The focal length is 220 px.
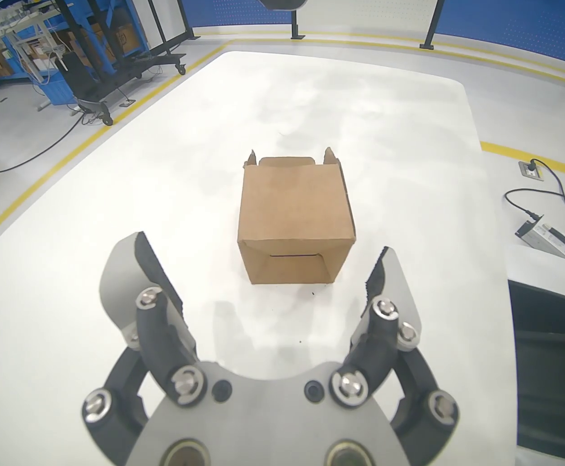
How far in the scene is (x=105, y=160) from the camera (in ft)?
1.077

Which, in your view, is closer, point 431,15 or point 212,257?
point 212,257

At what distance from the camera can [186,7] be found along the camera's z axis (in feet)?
8.717

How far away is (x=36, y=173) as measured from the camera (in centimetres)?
137.6

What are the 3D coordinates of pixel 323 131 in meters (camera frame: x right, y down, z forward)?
(0.067, -0.165, 0.356)

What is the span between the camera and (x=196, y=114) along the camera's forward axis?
39.7 centimetres

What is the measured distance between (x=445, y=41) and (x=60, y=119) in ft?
12.903

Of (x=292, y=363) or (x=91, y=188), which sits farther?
(x=91, y=188)

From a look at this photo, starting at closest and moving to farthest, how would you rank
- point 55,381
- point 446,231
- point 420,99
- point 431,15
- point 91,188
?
1. point 55,381
2. point 446,231
3. point 91,188
4. point 420,99
5. point 431,15

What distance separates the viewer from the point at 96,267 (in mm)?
220

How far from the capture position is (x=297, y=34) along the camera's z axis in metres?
2.516

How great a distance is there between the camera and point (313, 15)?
2.366 meters

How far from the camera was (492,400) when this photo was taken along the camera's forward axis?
152mm

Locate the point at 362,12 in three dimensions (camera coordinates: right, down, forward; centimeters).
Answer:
(84.7, -232.4, 220.2)

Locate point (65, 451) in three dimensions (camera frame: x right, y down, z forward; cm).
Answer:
(-16.6, 16.7, 12.8)

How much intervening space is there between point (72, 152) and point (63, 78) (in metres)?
1.100

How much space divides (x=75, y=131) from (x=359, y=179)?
2.448 m

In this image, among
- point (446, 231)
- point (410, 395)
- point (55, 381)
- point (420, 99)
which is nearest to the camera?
point (410, 395)

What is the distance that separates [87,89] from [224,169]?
2.311 m

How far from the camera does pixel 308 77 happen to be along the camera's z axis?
1.551ft

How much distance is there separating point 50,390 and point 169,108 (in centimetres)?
46.6

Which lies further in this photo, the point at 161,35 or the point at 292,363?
the point at 161,35

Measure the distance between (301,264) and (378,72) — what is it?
1.759 feet
